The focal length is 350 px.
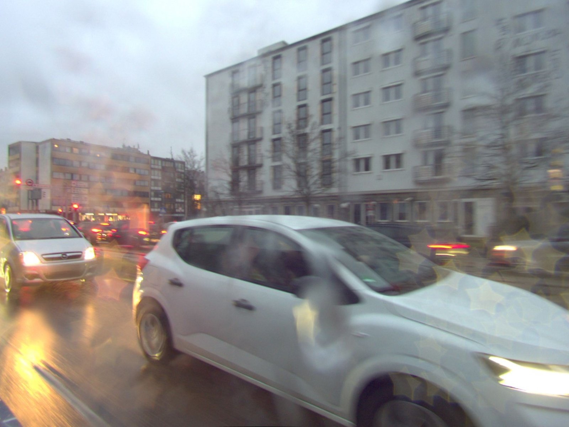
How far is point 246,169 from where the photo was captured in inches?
1516

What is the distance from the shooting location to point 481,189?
1023 inches

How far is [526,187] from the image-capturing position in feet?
80.7

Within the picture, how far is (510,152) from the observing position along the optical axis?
805 inches

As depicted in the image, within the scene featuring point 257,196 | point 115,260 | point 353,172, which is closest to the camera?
point 115,260

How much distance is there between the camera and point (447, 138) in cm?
2732

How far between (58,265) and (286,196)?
28624mm

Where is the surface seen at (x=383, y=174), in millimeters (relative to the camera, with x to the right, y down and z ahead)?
(8174, -3182, 30039)

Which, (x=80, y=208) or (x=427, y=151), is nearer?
(x=427, y=151)

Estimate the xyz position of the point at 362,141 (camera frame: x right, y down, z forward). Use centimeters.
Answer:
(670, -603, 3118)

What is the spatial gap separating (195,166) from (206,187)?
3.09 m

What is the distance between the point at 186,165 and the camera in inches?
1544

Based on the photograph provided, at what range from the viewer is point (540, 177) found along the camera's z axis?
24.2 metres

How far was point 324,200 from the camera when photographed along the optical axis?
33.1 metres

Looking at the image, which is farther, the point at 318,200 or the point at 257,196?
the point at 257,196

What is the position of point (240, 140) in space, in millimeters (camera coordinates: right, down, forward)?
(-4944, -7856, 39162)

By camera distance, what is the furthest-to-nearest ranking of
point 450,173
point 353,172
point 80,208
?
point 80,208
point 353,172
point 450,173

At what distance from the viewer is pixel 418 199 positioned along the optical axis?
28397mm

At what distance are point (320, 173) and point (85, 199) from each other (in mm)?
30262

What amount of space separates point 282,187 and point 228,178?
7.66 m

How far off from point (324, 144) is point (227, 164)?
12.3m

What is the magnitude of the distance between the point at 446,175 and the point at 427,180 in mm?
1380

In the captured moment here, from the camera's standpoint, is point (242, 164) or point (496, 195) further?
point (242, 164)
